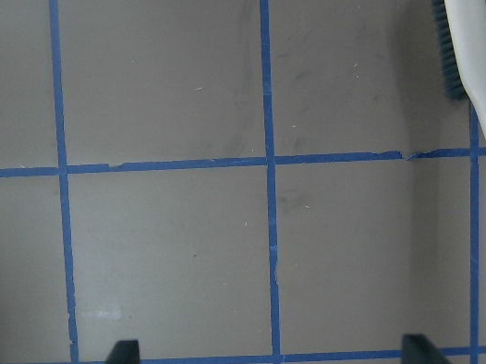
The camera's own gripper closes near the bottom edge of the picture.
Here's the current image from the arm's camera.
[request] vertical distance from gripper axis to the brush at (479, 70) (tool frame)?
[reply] 15.3 cm up.
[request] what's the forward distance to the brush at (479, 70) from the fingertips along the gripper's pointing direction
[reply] 29.8 cm.
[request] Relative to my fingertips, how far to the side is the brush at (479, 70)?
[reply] 23.6 cm right.
